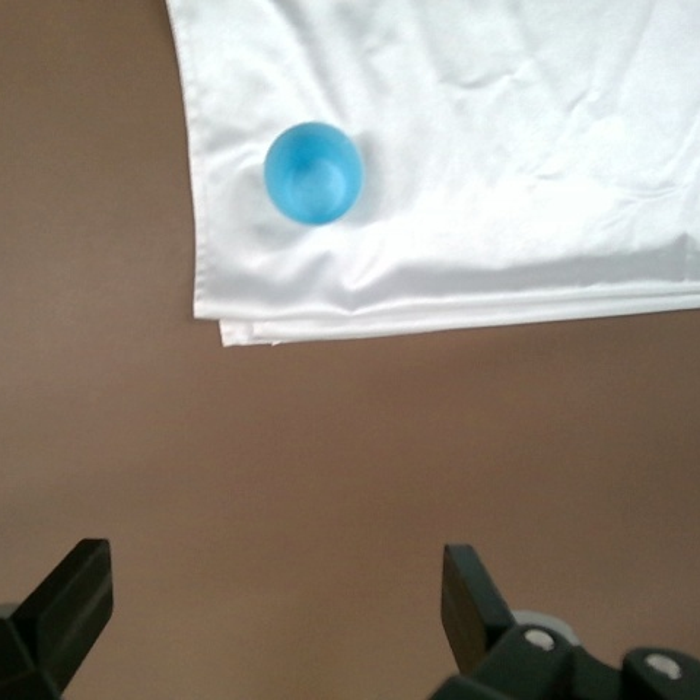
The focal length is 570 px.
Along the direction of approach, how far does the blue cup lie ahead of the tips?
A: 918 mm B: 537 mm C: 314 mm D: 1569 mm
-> C
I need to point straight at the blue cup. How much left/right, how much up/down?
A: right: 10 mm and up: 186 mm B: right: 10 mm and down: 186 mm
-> A
